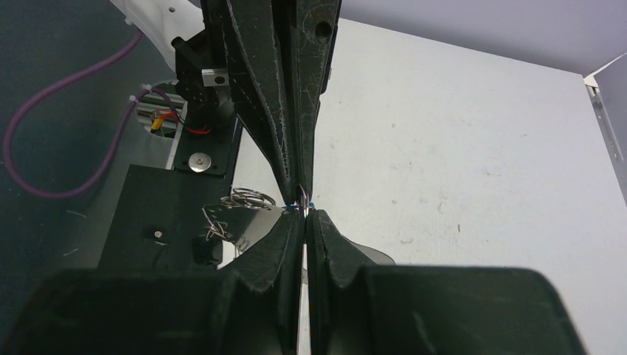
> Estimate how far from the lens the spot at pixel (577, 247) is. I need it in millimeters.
527 millimeters
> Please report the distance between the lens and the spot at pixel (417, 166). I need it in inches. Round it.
20 inches
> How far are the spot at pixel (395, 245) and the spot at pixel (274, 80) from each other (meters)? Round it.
0.37 meters
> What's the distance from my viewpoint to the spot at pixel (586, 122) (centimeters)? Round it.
66 centimeters
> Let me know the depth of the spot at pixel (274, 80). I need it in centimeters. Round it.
14 centimeters
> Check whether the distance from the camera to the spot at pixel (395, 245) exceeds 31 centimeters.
yes
